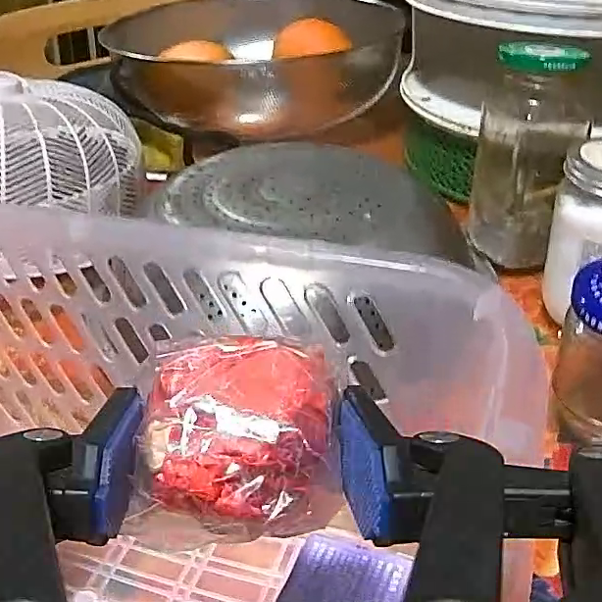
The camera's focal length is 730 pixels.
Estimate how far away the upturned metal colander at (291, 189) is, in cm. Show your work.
Real size ~ 17.2 cm
Edges: (180, 174), (451, 213)
Apparent size = sqrt((451 - 180)**2 + (213 - 174)**2) = 274 px
Depth = focal length * real size / apparent size = 730 * 17.2 / 274 = 45.8 cm
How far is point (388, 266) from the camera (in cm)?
24.3
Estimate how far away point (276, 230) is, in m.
0.402
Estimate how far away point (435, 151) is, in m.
0.560
